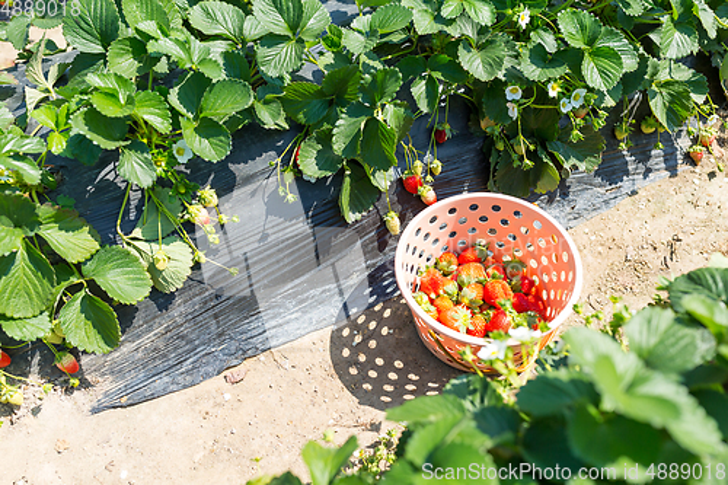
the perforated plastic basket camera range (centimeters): 84.8
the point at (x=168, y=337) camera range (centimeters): 77.7
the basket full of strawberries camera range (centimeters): 82.4
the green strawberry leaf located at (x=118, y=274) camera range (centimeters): 70.0
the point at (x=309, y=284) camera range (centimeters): 81.6
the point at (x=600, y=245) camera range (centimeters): 89.5
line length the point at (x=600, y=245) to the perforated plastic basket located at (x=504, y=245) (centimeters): 16.7
